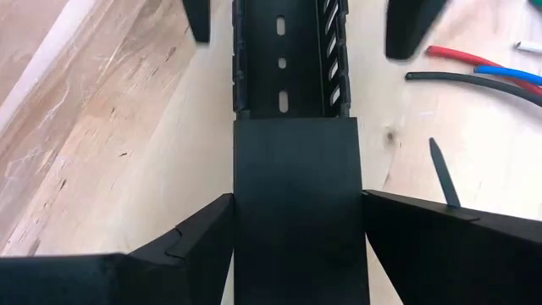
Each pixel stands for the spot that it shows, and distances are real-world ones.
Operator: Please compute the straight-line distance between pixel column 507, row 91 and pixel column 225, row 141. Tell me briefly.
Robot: Close to 16.9 cm.
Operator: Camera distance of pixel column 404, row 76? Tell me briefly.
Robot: 16.8 cm from the camera.
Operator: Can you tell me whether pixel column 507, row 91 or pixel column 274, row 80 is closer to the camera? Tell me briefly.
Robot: Pixel column 274, row 80 is nearer the lens.
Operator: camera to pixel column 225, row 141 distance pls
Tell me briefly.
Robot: Looks like 15.8 cm.
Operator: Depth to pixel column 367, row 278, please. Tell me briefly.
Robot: I'd say 9.9 cm.
